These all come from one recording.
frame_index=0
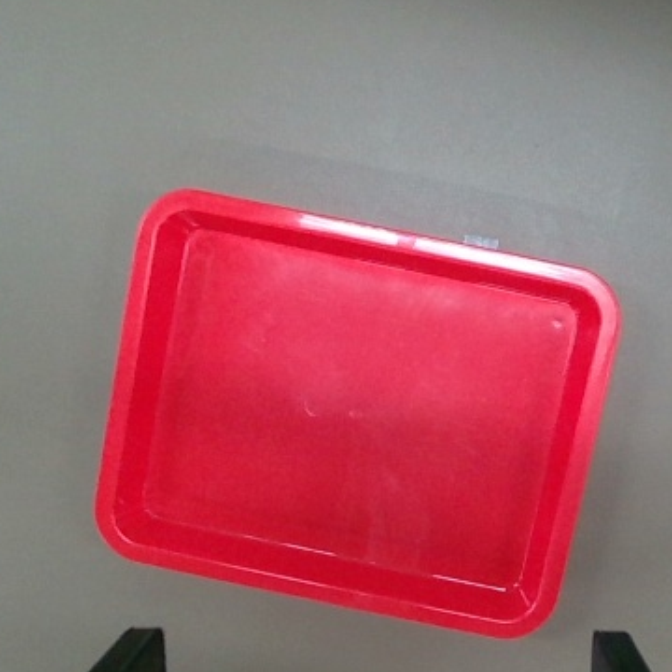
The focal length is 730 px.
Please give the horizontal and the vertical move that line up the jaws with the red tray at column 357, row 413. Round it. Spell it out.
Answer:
Left by four centimetres, up by zero centimetres
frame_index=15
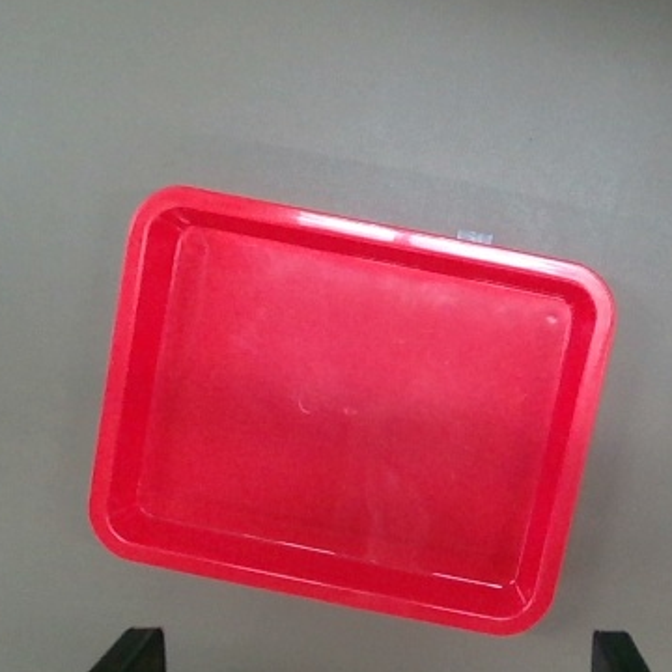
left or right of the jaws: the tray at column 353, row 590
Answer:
Left
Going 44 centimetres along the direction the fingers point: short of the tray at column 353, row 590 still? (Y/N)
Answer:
N
